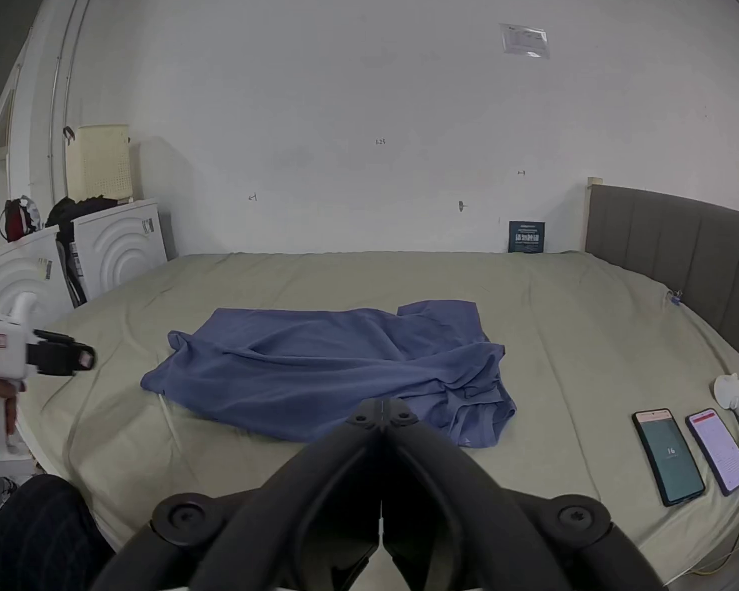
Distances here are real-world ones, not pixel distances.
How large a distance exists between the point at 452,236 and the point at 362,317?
2.595ft

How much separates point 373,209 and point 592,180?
3.301 feet

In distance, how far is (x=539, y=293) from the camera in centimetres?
65.0

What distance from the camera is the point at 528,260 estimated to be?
0.960 m

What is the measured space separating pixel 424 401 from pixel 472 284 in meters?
0.477

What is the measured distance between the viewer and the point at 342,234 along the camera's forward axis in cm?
126.9

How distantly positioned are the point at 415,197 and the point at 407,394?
968mm

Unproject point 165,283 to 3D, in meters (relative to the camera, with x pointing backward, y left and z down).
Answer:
(-0.912, 0.785, -0.038)

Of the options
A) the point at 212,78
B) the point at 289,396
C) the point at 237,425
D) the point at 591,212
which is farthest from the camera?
the point at 212,78

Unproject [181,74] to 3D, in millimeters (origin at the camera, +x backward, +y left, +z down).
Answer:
(-1044, 1092, -1231)

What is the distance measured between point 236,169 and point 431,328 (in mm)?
1269

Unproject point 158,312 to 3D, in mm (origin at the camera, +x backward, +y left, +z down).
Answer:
(-672, 604, 56)

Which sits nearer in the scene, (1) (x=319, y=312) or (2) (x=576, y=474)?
(2) (x=576, y=474)

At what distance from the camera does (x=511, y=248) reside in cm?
115.7

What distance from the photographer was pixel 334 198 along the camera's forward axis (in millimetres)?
1211

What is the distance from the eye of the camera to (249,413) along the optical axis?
1.168 feet

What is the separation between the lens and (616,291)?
58.8cm

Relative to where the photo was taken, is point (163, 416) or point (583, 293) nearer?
point (163, 416)

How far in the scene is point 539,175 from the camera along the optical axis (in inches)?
39.89

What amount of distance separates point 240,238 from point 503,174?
130.7 centimetres

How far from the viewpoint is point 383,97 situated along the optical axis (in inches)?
39.53

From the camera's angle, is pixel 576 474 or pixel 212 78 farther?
pixel 212 78

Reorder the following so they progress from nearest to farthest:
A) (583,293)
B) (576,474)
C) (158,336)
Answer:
(576,474), (158,336), (583,293)
